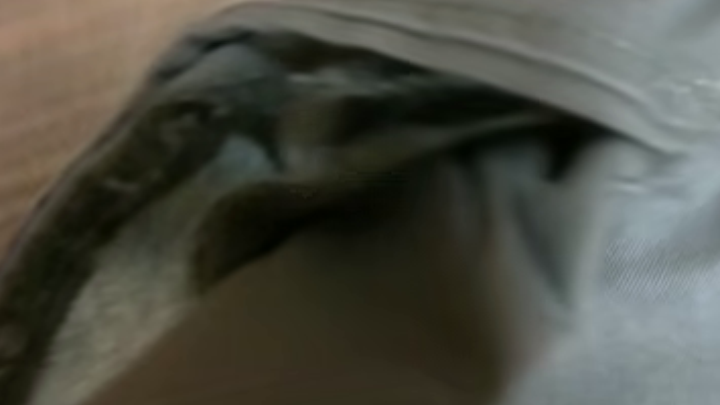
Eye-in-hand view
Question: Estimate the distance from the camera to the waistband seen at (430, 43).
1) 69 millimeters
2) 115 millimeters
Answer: 2

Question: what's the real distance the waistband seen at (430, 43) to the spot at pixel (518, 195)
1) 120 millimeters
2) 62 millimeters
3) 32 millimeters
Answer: 3

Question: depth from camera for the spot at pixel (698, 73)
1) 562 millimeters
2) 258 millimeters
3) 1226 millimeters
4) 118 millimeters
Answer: 4

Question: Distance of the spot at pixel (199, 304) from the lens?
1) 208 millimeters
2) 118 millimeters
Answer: 2

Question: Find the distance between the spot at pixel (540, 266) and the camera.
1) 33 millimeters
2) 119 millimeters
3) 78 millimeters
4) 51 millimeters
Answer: 2

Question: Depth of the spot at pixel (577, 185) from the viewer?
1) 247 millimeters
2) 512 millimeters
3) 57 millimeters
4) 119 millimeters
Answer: 4

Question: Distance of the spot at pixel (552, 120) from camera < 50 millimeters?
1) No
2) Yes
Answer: 1

